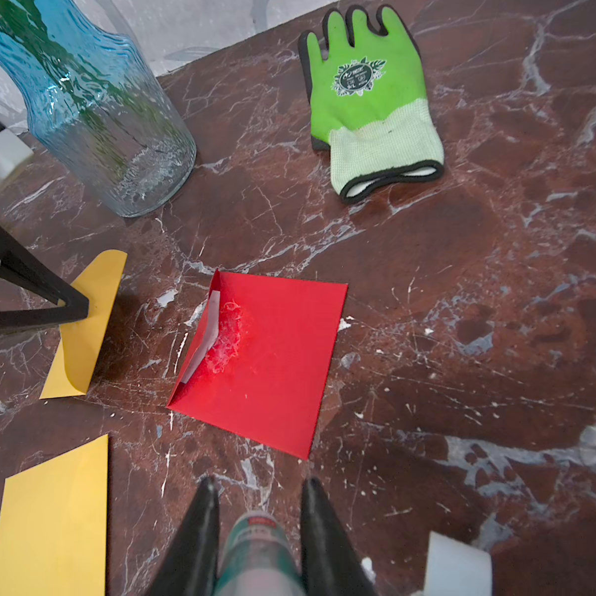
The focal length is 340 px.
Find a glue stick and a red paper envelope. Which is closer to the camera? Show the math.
Glue stick: pixel (257, 569), depth ≈ 6.4 cm
Red paper envelope: pixel (250, 386), depth ≈ 22.8 cm
Depths: 6.4 < 22.8
Closer to the camera: glue stick
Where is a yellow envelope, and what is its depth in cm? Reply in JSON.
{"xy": [98, 282], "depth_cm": 27.3}
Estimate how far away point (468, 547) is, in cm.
14.2
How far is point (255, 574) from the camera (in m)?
0.062
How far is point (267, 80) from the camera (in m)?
0.389
